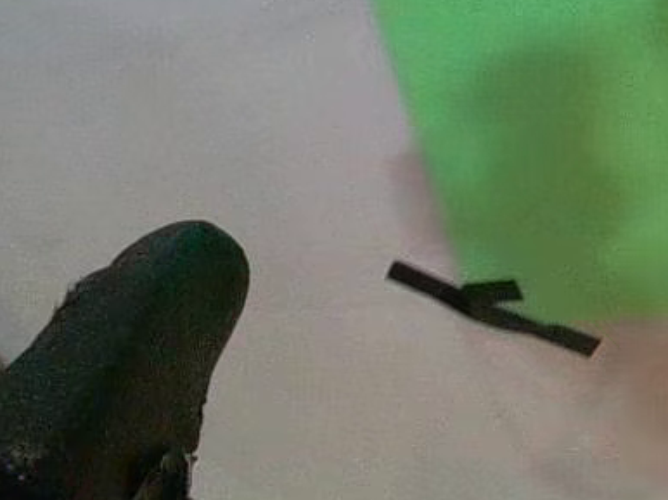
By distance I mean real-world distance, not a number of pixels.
Going straight from pixel (90, 57) to pixel (395, 161) covers 15.8 cm.
The distance from the camera to pixel (395, 161) comes out to 34.7 cm.
The camera is separated from pixel (495, 487) by 49.5 cm.
The camera is separated from pixel (115, 357) by 7.1 cm.
Straight-line distance, pixel (478, 142) to pixel (495, 487): 27.8 cm.
Pixel (288, 87) and pixel (416, 319) sit about 15.5 cm from each other.
The depth of pixel (416, 319) is 41.1 cm.
The estimated depth of pixel (288, 87) from the camera is 33.7 cm.
